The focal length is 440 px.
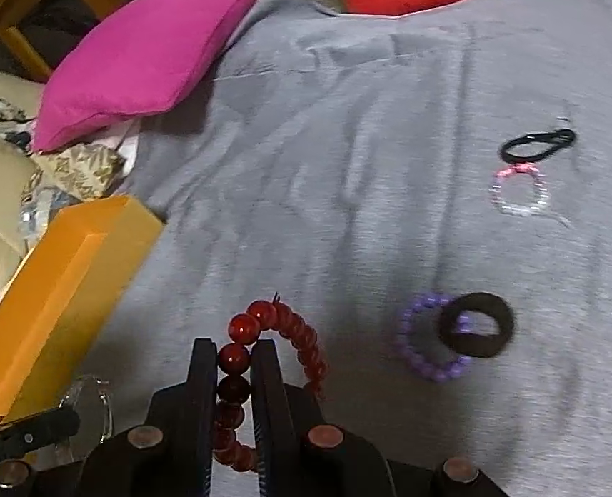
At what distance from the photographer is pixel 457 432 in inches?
8.71

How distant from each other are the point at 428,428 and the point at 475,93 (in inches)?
12.65

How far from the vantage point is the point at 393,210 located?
1.152 ft

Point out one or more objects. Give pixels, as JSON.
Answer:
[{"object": "pink bead bracelet", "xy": [503, 191]}, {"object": "black ring", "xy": [499, 320]}, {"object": "red bead bracelet", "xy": [296, 327]}, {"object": "black hair tie", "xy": [535, 143]}, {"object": "purple bead bracelet", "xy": [413, 313]}]

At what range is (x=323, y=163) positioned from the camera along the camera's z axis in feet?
1.44

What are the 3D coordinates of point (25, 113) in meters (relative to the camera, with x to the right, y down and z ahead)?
(-0.662, -0.329, 0.859)

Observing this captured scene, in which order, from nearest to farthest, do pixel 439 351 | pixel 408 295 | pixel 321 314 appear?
1. pixel 439 351
2. pixel 408 295
3. pixel 321 314

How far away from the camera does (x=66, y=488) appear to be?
0.200 feet

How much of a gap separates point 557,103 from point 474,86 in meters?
0.10

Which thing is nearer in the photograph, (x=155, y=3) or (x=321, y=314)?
(x=321, y=314)

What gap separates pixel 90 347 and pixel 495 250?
0.38 meters

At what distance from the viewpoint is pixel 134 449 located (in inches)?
2.75

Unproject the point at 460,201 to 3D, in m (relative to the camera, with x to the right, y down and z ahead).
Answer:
(0.121, -0.035, 0.324)

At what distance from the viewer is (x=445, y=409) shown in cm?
23.3

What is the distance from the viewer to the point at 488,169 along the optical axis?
0.33 m

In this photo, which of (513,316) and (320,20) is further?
(320,20)

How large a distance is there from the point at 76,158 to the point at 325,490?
78.8 cm

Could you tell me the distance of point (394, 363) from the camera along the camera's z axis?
0.881ft
